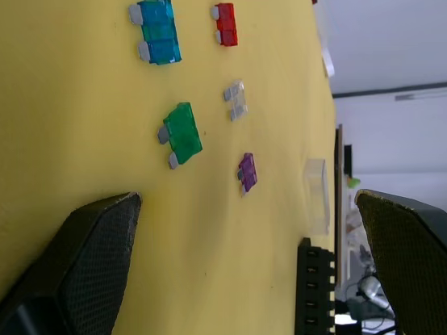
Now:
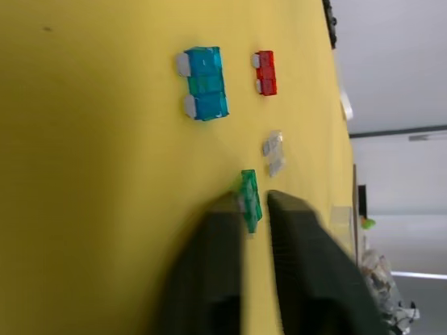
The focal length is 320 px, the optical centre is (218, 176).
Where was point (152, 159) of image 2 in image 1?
[110, 93]
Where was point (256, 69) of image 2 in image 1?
[216, 20]
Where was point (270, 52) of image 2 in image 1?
[230, 5]
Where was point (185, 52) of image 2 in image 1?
[138, 4]
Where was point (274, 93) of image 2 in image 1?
[235, 43]
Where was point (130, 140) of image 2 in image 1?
[89, 75]
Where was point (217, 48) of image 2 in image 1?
[168, 0]
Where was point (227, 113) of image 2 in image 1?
[180, 59]
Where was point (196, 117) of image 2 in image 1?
[150, 61]
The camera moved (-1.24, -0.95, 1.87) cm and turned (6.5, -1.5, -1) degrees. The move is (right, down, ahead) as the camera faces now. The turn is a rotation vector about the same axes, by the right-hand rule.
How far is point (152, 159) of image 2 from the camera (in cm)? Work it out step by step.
In image 1: (110, 93)
Lens distortion: small
Without the rotation = (110, 93) rotated by (-6.5, 1.5, 1) degrees = (123, 130)
Disparity in x = 123 - 152 = -29 px
Pixels from centre = 123 - 218 = -95 px
Depth = (focal length * move right - pixels from centre * move ahead) / disparity = (320 * (-1.24) - (-95) * 1.87) / (-29) = (-396.8 - (-177.65)) / (-29) = -219.15 / (-29) = 7.6 cm
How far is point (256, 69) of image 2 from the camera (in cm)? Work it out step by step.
In image 1: (216, 20)
Lens distortion: small
Without the rotation = (216, 20) rotated by (-6.5, 1.5, 1) degrees = (227, 63)
Disparity in x = 227 - 256 = -29 px
Pixels from centre = 227 - 218 = 9 px
Depth = (focal length * move right - pixels from centre * move ahead) / disparity = (320 * (-1.24) - 9 * 1.87) / (-29) = (-396.8 - 16.83) / (-29) = -413.63 / (-29) = 14.3 cm
